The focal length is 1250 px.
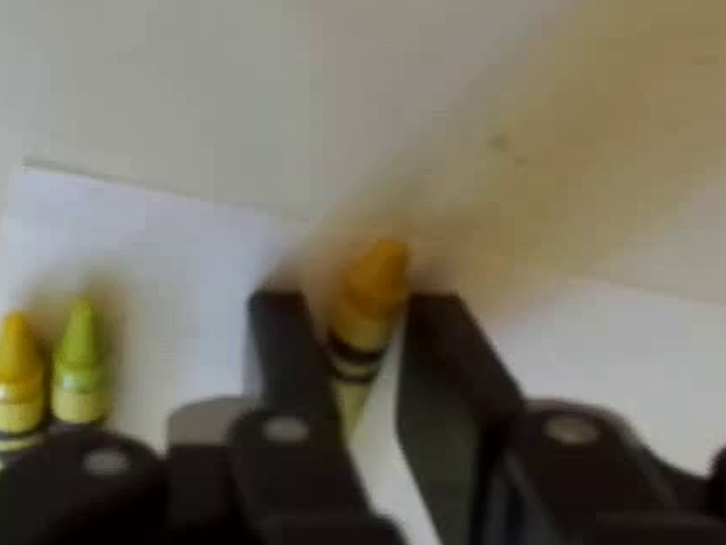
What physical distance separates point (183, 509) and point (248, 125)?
0.052m

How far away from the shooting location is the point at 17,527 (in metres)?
0.106

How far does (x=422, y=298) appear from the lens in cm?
17.1

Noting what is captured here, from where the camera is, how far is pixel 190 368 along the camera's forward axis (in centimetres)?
17.7

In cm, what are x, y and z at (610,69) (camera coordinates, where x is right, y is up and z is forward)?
(2.9, 2.4, 15.8)

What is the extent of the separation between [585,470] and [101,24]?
2.78 inches

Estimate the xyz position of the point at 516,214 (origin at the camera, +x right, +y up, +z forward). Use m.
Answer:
(0.019, 0.008, 0.170)

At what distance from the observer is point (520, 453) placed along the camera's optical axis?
13.2 centimetres

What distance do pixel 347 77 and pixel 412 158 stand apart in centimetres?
1.5

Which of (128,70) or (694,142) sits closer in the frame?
(128,70)

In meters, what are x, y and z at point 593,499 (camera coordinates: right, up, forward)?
(0.021, -0.021, 0.122)

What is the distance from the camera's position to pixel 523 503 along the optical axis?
0.422 ft

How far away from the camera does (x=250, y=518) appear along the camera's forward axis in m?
0.109

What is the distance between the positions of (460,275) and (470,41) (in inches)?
1.42

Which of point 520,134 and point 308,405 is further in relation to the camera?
point 520,134

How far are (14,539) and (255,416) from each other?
0.106ft

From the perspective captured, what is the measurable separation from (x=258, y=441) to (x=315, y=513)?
1.7 centimetres

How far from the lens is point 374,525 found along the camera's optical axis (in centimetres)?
10.6

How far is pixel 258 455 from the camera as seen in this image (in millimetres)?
123

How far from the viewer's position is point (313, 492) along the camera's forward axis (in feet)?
0.385
